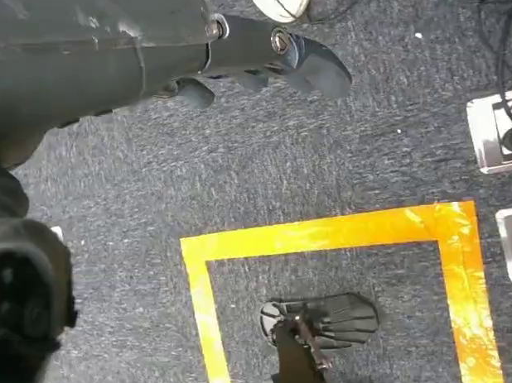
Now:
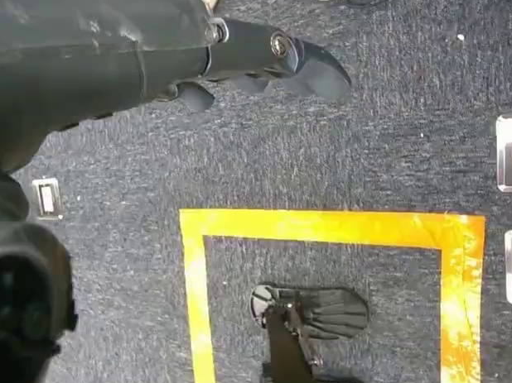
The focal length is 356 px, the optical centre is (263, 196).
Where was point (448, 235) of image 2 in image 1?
[442, 224]
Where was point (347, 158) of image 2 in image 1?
[332, 164]
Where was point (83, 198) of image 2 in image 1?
[86, 241]
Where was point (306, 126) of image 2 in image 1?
[289, 140]
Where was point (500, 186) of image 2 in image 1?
[483, 169]
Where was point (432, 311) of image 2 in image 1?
[439, 304]
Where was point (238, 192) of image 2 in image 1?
[233, 213]
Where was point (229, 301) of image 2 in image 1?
[240, 324]
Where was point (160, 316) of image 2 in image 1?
[173, 350]
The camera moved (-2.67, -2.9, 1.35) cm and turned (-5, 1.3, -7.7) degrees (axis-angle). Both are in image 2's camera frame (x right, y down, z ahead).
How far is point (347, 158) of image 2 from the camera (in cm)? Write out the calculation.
Match in image 1: (332, 164)
Lens distortion: small
With the camera's turn undone = (332, 164) rotated by (5, -1.3, 7.7) degrees = (330, 142)
Disparity in x = 330 − 347 = -17 px
Pixels from centre = 330 − 263 = 67 px
Depth = (focal length × move right − pixels from centre × move ahead) ÷ disparity = (356 × (-2.67) − 67 × 1.35) ÷ (-17) = (-950.52 − 90.45) ÷ (-17) = -1040.97 ÷ (-17) = 61.2 cm
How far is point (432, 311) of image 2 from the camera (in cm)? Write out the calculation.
Match in image 1: (439, 304)
Lens distortion: small
With the camera's turn undone = (439, 304) rotated by (5, -1.3, 7.7) degrees = (412, 291)
Disparity in x = 412 − 432 = -20 px
Pixels from centre = 412 − 263 = 149 px
Depth = (focal length × move right − pixels from centre × move ahead) ÷ disparity = (356 × (-2.67) − 149 × 1.35) ÷ (-20) = (-950.52 − 201.15) ÷ (-20) = -1151.67 ÷ (-20) = 57.6 cm
